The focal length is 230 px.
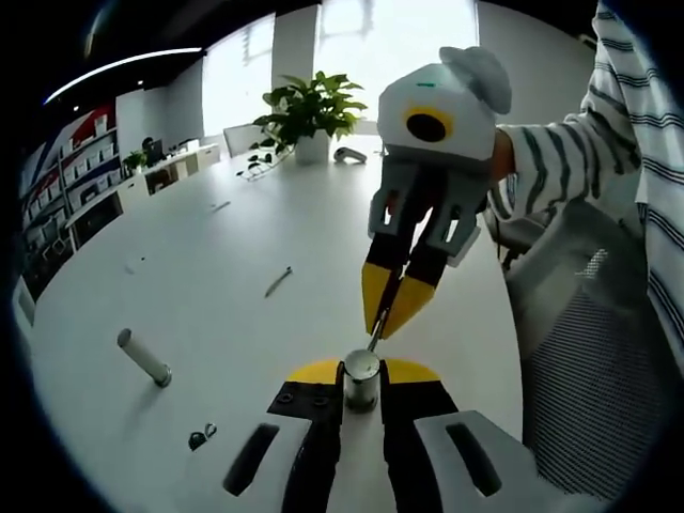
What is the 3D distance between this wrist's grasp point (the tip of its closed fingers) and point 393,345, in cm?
8.7

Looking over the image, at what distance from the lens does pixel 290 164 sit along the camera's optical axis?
0.765m

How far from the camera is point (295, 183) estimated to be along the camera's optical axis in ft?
1.846

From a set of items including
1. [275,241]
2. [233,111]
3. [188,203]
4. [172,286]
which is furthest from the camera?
[233,111]

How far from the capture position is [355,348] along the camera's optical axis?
192mm

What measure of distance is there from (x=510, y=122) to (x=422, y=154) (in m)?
2.439

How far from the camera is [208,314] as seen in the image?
208mm

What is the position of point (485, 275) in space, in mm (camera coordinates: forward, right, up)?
(278, 177, -19)

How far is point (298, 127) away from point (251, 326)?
679mm

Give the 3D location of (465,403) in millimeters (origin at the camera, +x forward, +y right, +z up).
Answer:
(144, 89, -117)

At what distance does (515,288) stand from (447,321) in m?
0.134

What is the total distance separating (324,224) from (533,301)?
1.119ft

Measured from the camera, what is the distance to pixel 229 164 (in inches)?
35.13

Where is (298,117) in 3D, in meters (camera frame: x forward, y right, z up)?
(0.637, -0.202, 0.491)

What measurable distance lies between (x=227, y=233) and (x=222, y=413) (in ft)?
1.007

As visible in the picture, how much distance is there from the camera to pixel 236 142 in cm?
126.8

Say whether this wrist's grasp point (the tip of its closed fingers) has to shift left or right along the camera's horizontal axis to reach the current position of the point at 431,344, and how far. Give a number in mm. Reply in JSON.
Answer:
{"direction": "right", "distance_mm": 65}

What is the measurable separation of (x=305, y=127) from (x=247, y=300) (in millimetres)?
629

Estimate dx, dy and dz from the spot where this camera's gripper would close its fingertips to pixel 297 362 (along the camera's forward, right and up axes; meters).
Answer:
(0.060, -0.055, -0.029)

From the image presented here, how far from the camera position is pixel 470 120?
93 millimetres

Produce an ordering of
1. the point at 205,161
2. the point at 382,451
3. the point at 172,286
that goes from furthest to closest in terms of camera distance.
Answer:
the point at 205,161, the point at 172,286, the point at 382,451

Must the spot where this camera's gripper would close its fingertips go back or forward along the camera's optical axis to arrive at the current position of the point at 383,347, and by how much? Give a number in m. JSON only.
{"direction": "forward", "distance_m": 0.077}

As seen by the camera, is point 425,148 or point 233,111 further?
point 233,111

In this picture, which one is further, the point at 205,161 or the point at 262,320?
the point at 205,161

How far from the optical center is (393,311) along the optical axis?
0.142 meters

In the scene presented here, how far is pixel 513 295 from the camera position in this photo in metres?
0.258

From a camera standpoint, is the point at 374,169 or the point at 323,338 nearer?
the point at 323,338
